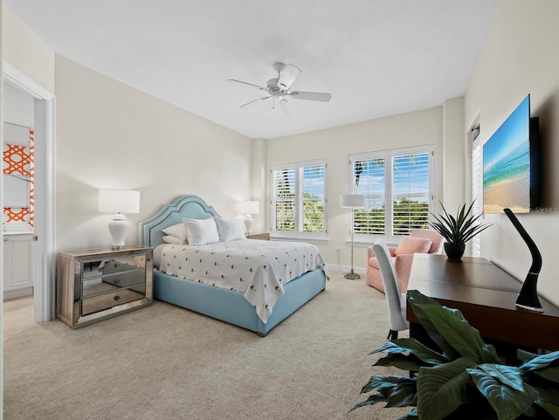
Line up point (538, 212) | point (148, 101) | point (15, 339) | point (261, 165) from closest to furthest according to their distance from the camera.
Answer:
point (538, 212), point (15, 339), point (148, 101), point (261, 165)

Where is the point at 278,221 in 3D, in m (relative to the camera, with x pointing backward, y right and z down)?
(-5.85, -0.03, 0.25)

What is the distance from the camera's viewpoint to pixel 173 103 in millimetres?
4062

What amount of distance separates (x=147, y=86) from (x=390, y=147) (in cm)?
388

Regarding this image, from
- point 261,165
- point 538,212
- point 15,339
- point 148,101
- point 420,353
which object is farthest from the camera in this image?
point 261,165

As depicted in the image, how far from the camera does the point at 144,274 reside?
3.19 m

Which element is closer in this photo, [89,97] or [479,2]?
[479,2]

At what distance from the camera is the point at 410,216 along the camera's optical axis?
4375 mm

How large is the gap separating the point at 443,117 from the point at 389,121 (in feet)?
2.64

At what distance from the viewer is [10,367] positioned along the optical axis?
1.95m

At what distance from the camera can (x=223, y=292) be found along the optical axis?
2713 mm

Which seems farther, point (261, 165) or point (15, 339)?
point (261, 165)

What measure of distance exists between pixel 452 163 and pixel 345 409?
11.8ft

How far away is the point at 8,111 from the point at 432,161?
6254mm

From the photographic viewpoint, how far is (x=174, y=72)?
3.14 meters

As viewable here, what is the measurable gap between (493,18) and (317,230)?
3853mm

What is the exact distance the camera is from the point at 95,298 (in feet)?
9.04

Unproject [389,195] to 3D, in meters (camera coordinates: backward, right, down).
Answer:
(-4.57, 1.91, -0.26)

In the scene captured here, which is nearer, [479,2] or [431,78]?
[479,2]

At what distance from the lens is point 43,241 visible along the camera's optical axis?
107 inches

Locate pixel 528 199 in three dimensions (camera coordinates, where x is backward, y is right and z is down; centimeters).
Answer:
(-136, 130, -5)

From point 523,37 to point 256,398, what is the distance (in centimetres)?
278

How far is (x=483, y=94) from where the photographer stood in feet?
8.55
